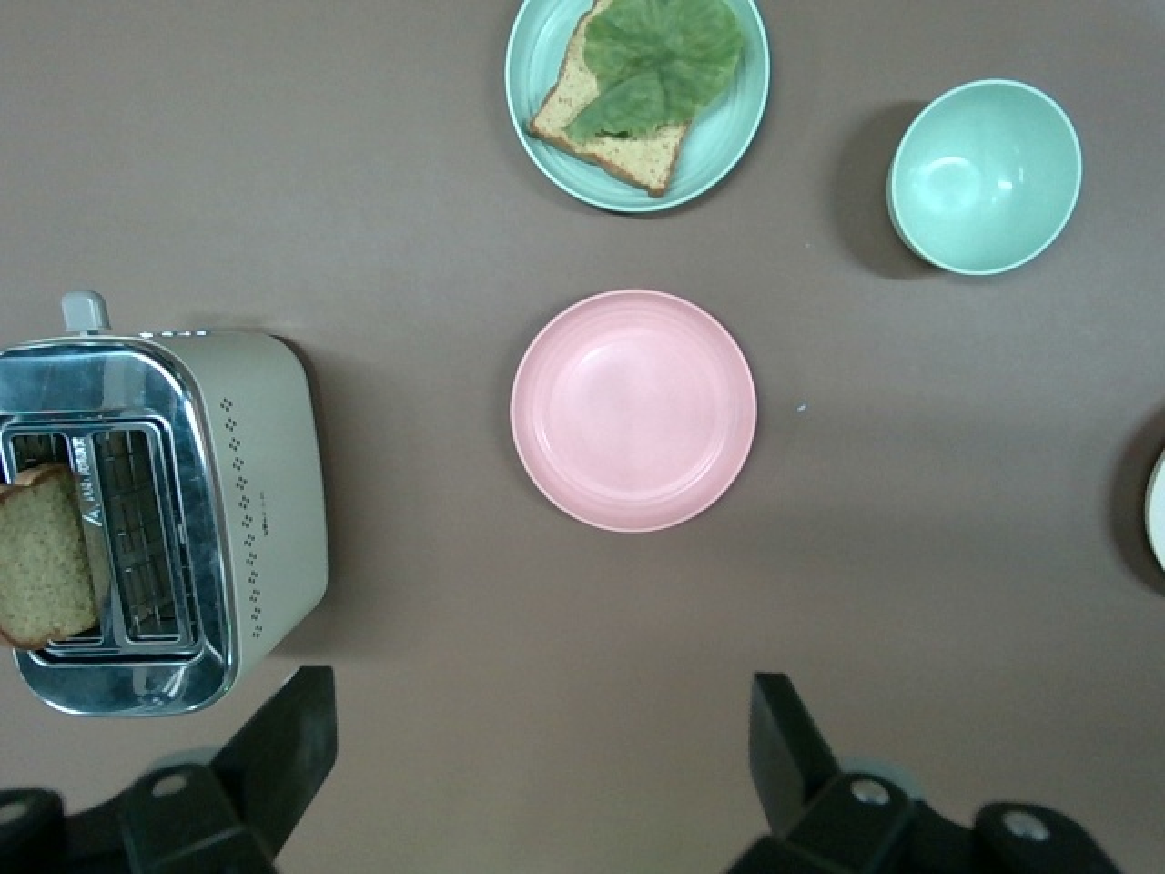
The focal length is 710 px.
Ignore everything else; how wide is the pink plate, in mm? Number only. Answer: 203
